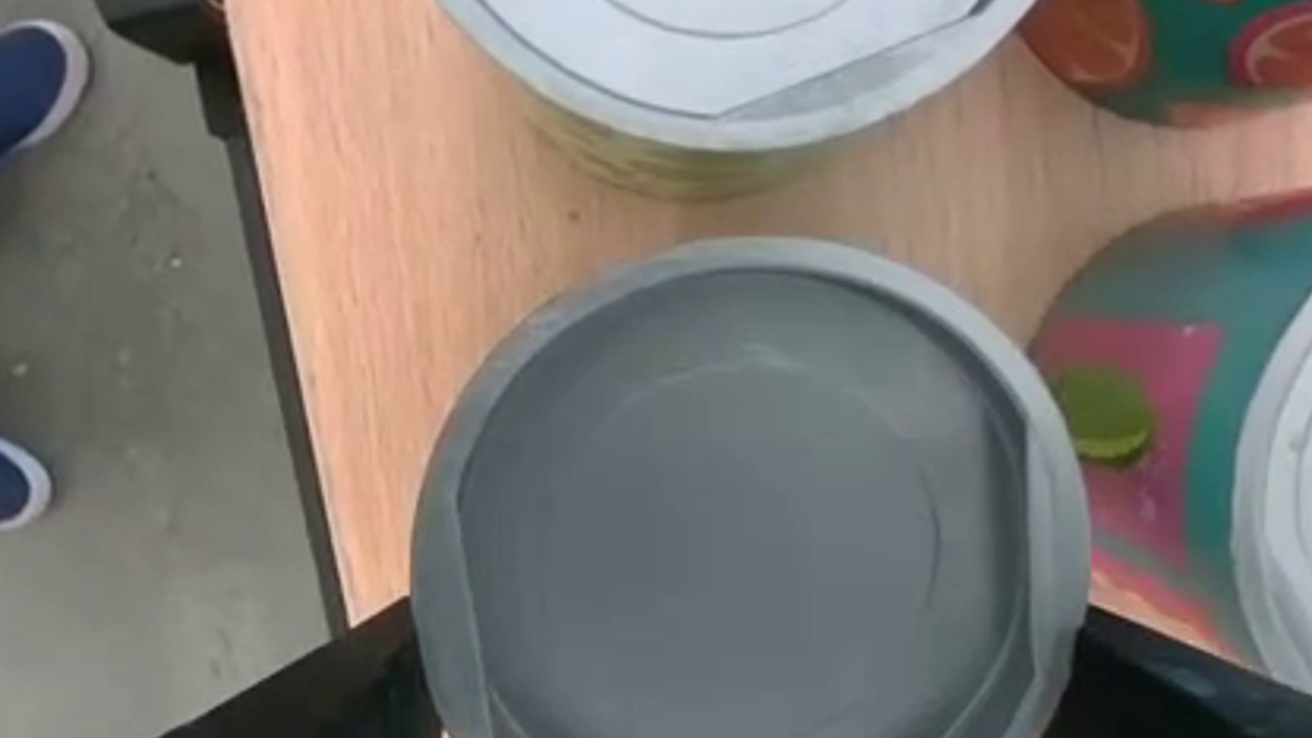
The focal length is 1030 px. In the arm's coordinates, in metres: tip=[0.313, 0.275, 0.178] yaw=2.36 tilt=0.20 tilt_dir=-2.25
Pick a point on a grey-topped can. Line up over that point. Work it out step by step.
Grey-topped can: pixel (742, 559)
Going straight down, the gripper lands at: (757, 630)
Offset right in the image ~ -0.002 m
Offset up in the image ~ 0.009 m
Image right, in the arm's axes = (cos(yaw), sin(yaw)) = (cos(2.36), sin(2.36)) = (-0.710, 0.704)
Image up, in the arm's axes = (-sin(yaw), cos(yaw)) = (-0.704, -0.710)
Move = offset right * image right + offset up * image up = -0.002 * (-0.710, 0.704) + 0.009 * (-0.704, -0.710) = (-0.005, -0.008) m
Target = tip + move = (0.313, 0.275) + (-0.005, -0.008) = (0.308, 0.267) m
Distance to move = sqrt((-0.005)**2 + (-0.008)**2) = 0.009 m
Already lined up (within 0.02 m)? 0.009 < 0.02, so yes
